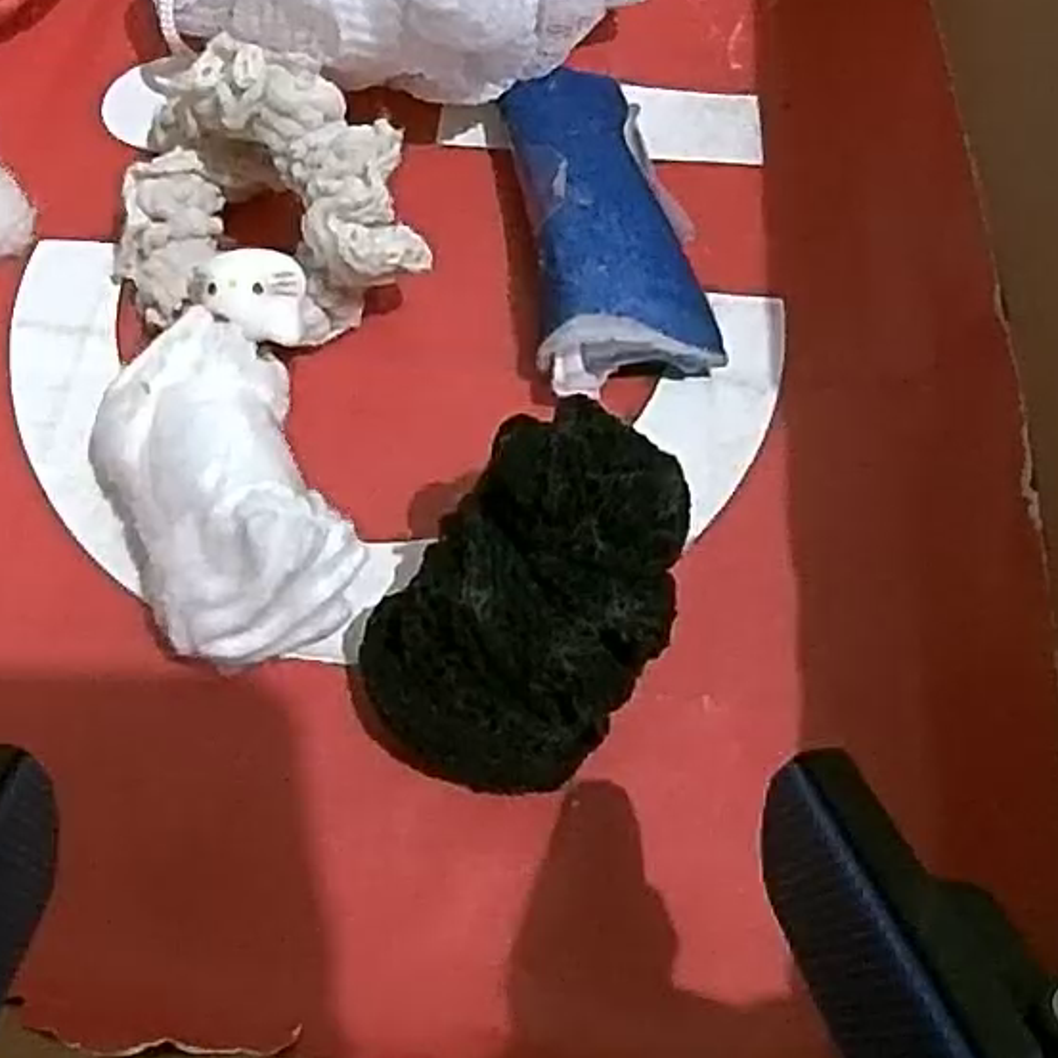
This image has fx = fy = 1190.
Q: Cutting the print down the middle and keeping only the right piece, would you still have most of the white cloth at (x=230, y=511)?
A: No
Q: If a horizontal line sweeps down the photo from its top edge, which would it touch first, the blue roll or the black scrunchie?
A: The blue roll
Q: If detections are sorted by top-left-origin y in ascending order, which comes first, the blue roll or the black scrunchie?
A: The blue roll
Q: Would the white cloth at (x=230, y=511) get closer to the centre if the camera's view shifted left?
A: Yes
